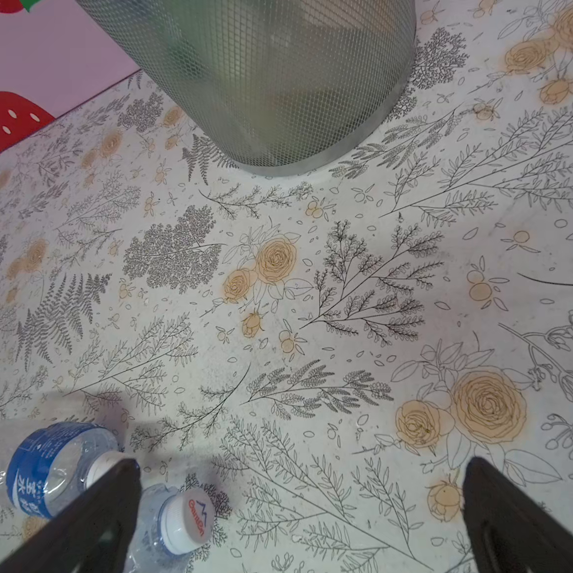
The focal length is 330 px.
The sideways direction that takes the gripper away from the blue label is right.
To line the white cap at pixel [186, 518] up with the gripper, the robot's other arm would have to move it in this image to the right.
